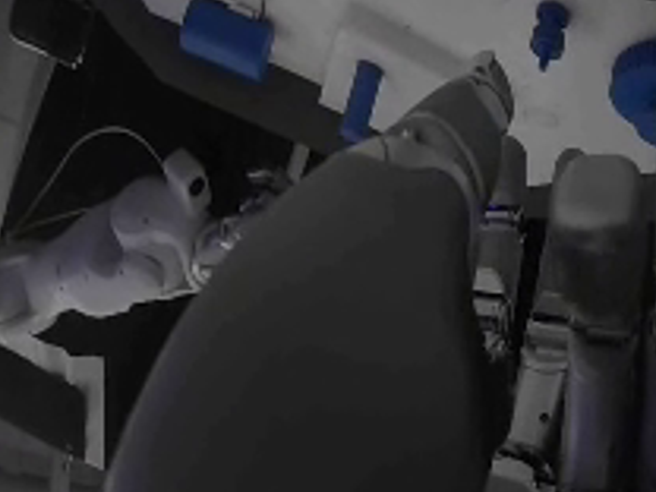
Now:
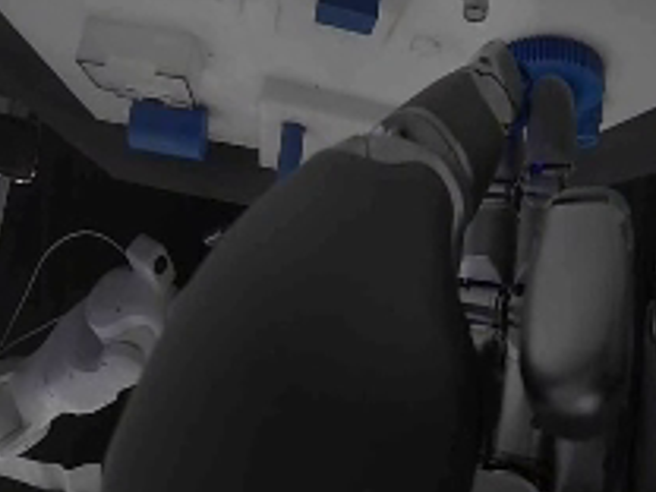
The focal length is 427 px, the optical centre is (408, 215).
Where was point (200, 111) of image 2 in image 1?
[266, 26]
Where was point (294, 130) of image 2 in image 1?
[371, 73]
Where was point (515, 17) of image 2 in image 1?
out of view
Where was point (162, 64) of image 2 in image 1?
out of view
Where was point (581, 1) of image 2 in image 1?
out of view
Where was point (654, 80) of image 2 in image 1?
out of view
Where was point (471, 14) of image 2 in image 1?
out of view
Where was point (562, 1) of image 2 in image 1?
out of view
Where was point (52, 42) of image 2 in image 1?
out of view
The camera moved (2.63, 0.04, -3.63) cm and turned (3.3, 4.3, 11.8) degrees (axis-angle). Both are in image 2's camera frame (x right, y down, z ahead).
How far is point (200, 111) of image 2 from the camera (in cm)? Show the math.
Match in image 1: (266, 26)
Lens distortion: too large to triangulate
Estimated depth ≈ 29.3 cm
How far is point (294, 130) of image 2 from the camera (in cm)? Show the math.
Match in image 1: (371, 73)
Lens distortion: too large to triangulate
Estimated depth ≈ 27.3 cm
